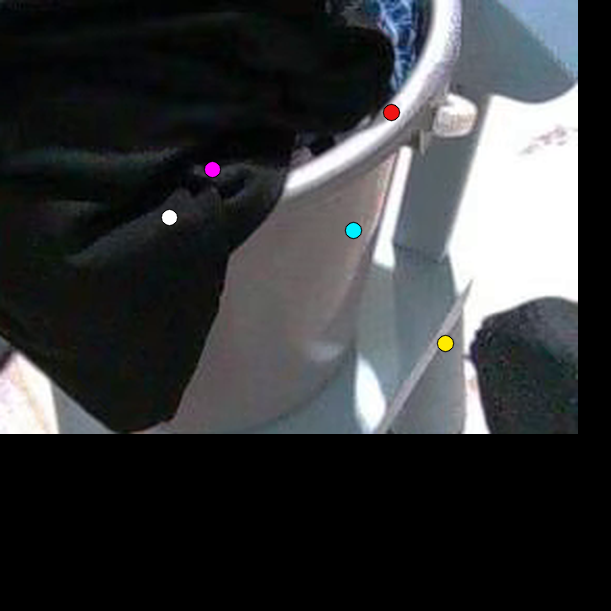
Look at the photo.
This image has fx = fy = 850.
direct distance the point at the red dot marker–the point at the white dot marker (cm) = 12.2
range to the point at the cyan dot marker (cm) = 48.0
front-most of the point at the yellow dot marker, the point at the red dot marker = point at the red dot marker
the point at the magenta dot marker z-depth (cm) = 38.6
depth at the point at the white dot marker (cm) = 37.7
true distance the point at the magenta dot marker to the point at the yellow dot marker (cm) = 48.4
